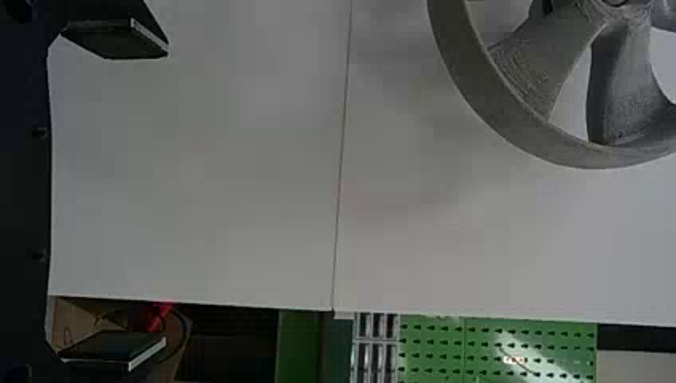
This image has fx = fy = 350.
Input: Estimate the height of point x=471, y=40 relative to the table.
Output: roughly 12.9 centimetres
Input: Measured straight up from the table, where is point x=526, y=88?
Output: roughly 9.5 centimetres
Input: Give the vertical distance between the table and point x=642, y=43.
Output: roughly 10.0 centimetres
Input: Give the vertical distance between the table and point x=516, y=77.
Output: roughly 9.6 centimetres
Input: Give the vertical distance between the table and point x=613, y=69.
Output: roughly 9.4 centimetres
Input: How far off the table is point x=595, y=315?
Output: roughly 0.0 centimetres
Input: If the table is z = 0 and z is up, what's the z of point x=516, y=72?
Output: roughly 9.6 centimetres
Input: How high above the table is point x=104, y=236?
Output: roughly 0.0 centimetres
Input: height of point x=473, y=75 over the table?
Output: roughly 11.7 centimetres
